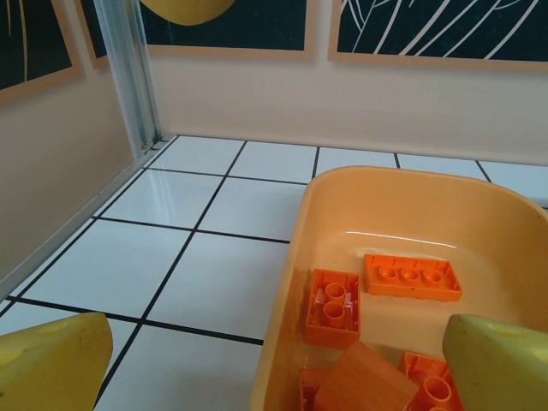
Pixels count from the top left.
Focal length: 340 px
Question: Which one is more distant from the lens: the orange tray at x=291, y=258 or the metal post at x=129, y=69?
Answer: metal post

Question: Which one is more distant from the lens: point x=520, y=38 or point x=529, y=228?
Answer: point x=520, y=38

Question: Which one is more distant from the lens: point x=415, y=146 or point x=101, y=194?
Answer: point x=415, y=146

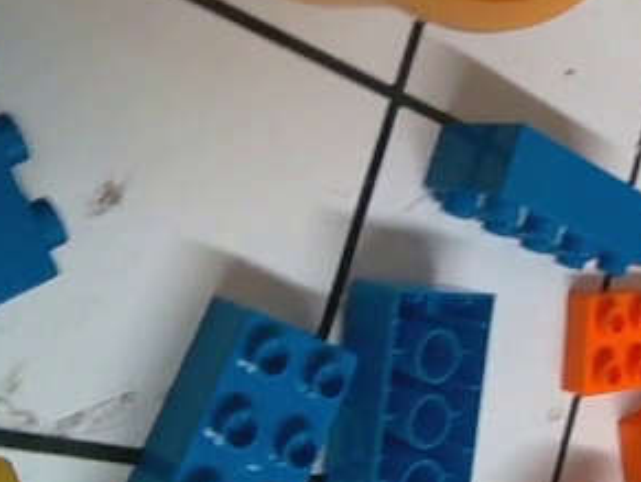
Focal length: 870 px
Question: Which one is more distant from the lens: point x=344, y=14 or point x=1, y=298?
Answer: point x=344, y=14

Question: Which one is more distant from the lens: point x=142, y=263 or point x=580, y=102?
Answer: point x=580, y=102

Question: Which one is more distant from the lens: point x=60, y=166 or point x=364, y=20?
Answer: point x=364, y=20

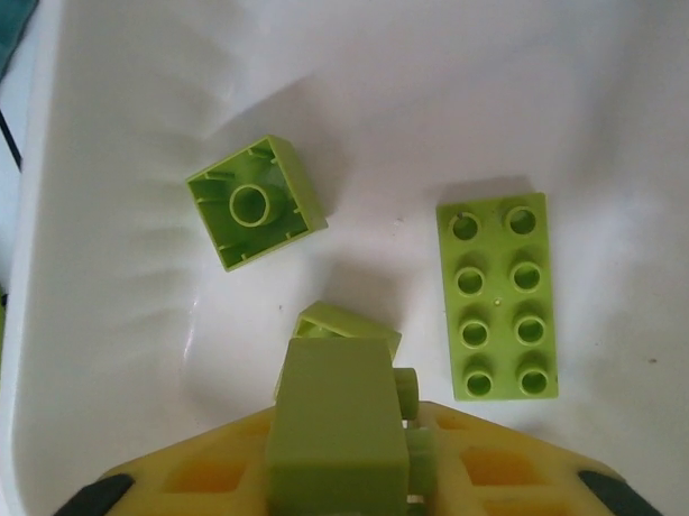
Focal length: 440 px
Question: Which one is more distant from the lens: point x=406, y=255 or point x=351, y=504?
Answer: point x=406, y=255

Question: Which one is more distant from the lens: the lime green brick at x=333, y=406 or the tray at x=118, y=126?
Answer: tray

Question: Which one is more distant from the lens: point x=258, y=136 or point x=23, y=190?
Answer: point x=258, y=136

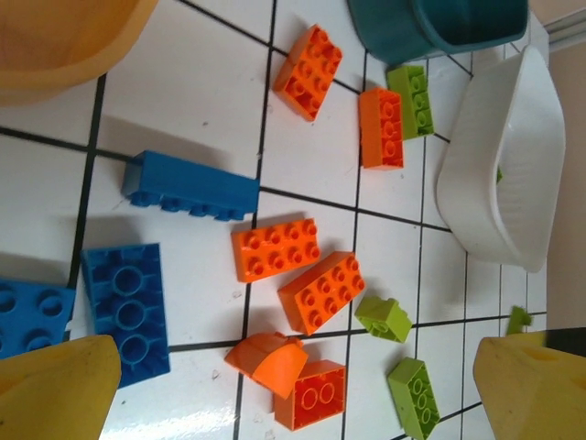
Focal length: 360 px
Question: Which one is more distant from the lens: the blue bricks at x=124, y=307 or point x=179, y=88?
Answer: point x=179, y=88

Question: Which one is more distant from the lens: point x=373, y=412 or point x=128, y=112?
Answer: point x=373, y=412

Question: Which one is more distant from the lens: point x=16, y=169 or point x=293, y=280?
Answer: point x=293, y=280

